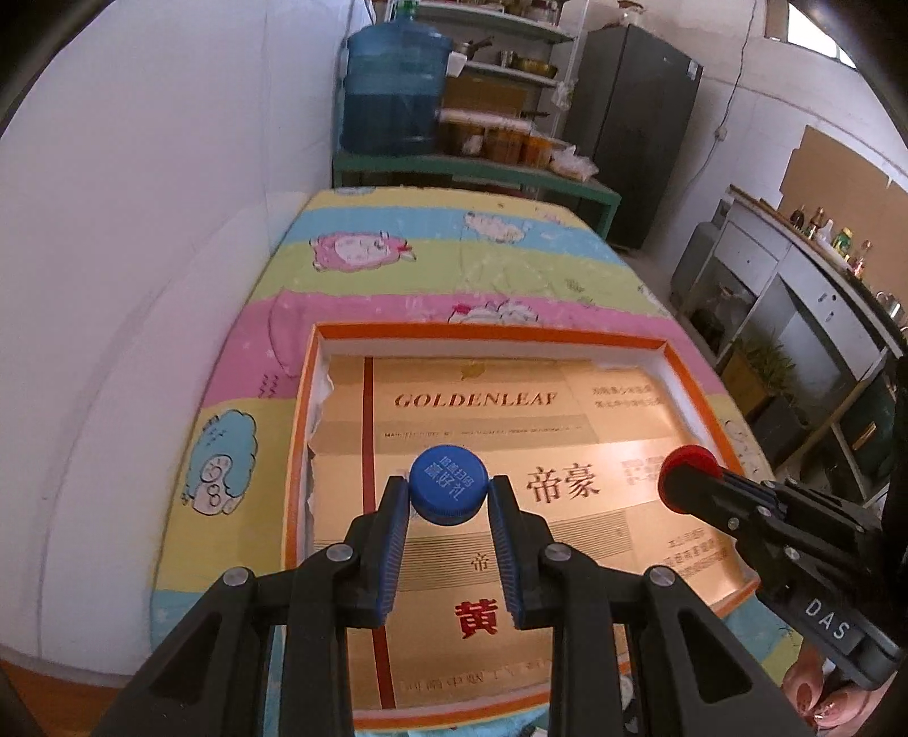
Width of the round blue plastic bottle cap please.

Looks like 1.1 in.

Is it the round blue plastic bottle cap or the shallow orange-rimmed cardboard tray that's closer to the camera?

Should be the round blue plastic bottle cap.

Estimate, in the real 3D scene, the distance from the shallow orange-rimmed cardboard tray at pixel (x=572, y=413) to the round blue plastic bottle cap at pixel (x=449, y=482).

Around 5.9 in.

